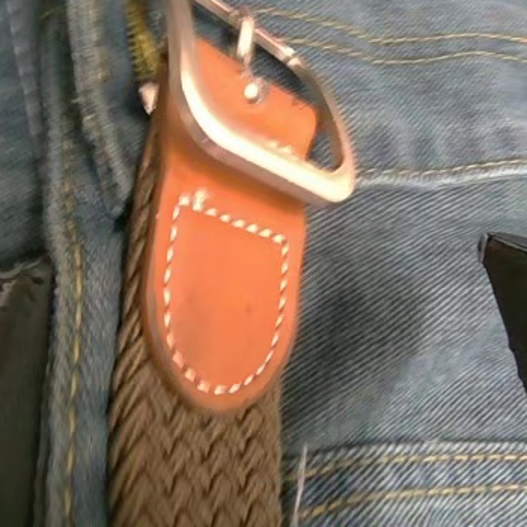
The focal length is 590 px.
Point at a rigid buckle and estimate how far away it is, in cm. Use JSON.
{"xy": [255, 155], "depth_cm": 9.0}
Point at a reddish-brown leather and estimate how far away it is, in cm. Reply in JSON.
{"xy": [220, 294], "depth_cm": 9.1}
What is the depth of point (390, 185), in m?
0.127
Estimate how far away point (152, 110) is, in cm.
9.6
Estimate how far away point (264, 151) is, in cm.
9.1
